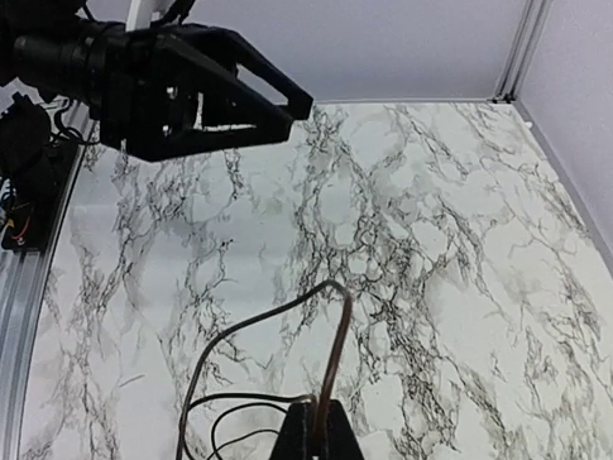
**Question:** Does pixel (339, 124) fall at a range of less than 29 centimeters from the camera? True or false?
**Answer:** False

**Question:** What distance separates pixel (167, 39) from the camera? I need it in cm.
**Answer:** 20.2

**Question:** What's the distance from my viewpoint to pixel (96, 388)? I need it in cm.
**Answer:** 38.1

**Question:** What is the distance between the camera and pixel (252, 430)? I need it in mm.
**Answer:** 371

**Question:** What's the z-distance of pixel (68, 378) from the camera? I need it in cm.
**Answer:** 38.5

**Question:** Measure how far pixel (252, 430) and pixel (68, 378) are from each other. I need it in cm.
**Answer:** 19.5

